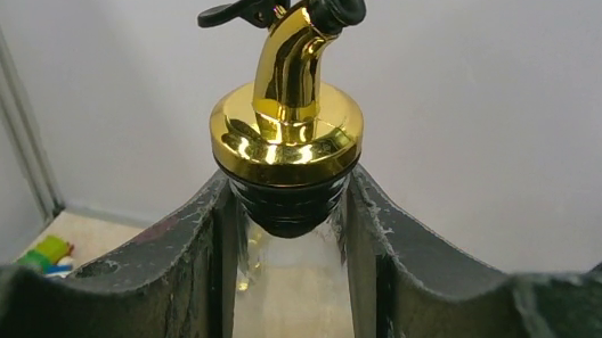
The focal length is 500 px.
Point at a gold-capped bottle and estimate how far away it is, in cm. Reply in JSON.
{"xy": [285, 123], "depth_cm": 9.6}
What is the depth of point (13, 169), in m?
0.786
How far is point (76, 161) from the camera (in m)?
0.804
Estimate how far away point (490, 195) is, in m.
0.631
